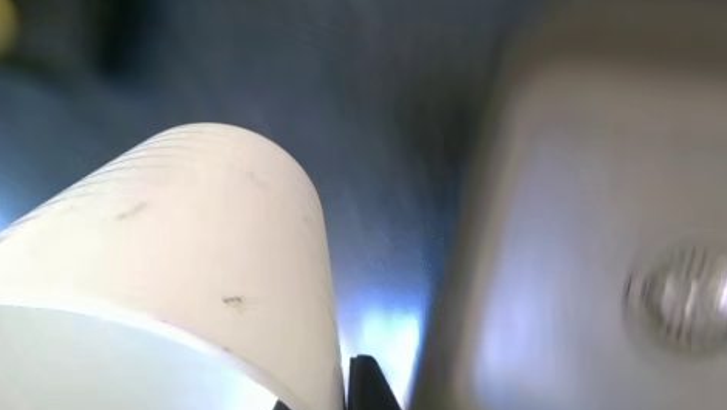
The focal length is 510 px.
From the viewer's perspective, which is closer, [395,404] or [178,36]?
[395,404]

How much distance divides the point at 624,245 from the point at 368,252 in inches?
5.72

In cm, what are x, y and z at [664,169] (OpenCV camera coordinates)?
(16.6, -2.0, 28.6)

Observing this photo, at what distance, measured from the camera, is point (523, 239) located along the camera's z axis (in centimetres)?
29.9

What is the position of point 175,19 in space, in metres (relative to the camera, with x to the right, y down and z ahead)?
(-0.126, -0.124, 0.334)

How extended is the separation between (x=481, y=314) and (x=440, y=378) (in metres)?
0.047

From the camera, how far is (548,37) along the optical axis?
292mm

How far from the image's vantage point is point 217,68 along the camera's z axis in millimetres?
330

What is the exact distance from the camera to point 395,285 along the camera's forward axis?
0.312m

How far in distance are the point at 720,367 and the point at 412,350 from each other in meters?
0.167

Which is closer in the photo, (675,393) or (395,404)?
(395,404)

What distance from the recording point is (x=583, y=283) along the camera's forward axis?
11.55 inches

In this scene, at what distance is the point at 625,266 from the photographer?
0.289 metres

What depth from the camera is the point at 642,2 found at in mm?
283

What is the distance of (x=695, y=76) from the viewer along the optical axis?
280 millimetres

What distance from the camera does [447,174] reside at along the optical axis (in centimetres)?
30.4

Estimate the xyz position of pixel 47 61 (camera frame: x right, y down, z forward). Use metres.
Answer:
(-0.233, -0.106, 0.361)

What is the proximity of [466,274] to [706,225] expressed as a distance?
0.131 m

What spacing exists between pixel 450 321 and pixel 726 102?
0.627 feet

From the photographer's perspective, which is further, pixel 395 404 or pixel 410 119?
pixel 410 119

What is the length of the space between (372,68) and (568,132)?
120 mm
